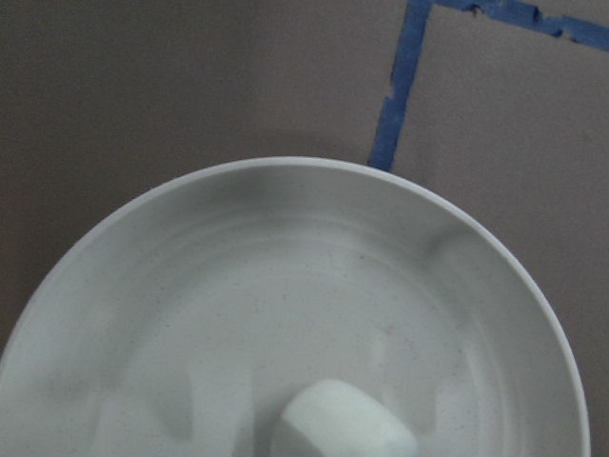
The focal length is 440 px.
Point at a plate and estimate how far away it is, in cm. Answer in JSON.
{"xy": [254, 280], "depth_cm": 17.8}
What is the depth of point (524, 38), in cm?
18.1
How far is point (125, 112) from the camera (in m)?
0.178
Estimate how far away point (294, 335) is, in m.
0.177
